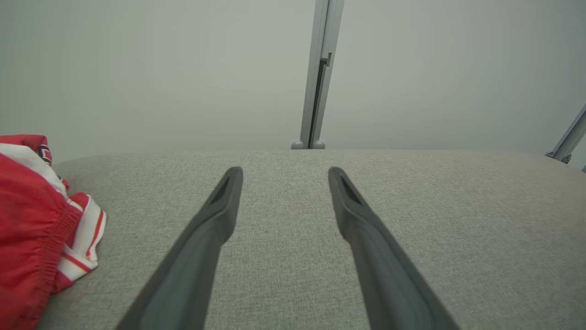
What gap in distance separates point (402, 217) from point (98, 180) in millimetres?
405

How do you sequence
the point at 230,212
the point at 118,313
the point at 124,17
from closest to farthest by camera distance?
the point at 230,212
the point at 118,313
the point at 124,17

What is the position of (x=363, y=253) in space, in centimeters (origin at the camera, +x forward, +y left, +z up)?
(6.8, -2.2, -2.8)

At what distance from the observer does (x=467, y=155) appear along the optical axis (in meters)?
0.456

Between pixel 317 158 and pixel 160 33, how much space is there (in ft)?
1.534

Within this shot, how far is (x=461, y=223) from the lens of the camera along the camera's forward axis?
26.5 cm

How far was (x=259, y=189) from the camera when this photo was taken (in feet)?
0.982

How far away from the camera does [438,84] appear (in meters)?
0.663

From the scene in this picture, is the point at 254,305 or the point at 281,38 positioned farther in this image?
the point at 281,38

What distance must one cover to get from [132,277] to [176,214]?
7.5 cm

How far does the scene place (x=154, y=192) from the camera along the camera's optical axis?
285 millimetres

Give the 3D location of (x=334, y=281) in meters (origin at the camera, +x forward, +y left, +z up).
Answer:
(0.197, -0.038, -0.107)

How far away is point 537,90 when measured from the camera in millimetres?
711

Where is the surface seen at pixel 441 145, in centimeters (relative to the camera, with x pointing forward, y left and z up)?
(78.6, -52.8, 5.0)

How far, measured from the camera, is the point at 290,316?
0.564 feet

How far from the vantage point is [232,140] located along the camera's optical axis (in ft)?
2.212

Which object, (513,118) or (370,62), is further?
(513,118)

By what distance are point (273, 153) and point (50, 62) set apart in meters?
0.591

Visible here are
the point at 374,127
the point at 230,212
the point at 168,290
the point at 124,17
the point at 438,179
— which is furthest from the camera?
the point at 374,127

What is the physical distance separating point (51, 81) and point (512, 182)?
998 millimetres

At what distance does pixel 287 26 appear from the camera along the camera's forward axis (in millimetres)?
537

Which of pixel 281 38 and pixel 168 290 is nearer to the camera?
pixel 168 290

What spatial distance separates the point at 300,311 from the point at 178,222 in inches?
6.09
